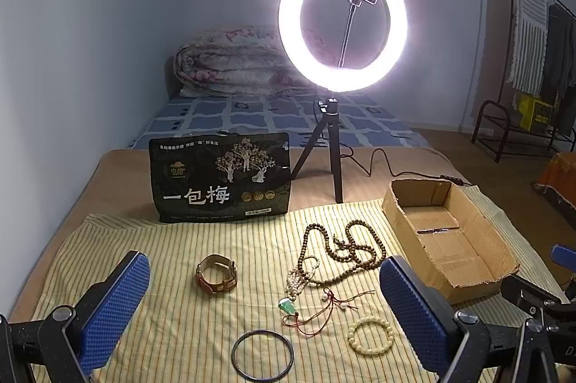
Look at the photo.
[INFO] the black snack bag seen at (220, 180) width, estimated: 14.8 cm
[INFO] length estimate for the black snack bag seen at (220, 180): 23.4 cm
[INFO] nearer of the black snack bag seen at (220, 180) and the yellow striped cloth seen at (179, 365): the yellow striped cloth
